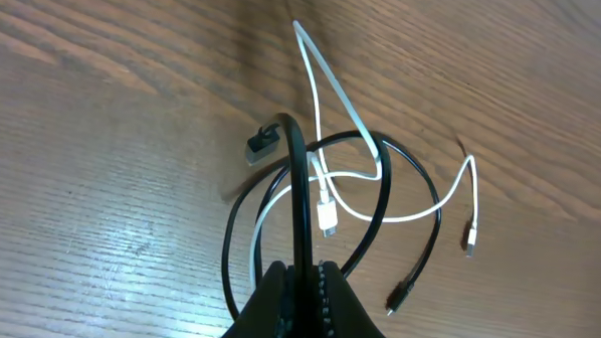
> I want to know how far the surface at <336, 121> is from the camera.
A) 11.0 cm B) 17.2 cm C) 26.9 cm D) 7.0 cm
C
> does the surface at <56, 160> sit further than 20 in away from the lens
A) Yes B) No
B
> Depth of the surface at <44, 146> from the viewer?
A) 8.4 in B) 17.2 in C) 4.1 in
A
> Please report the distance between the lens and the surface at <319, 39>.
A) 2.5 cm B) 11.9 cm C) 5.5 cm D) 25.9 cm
D
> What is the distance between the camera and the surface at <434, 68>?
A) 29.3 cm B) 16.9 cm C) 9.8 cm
A
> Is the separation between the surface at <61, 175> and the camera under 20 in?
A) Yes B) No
A
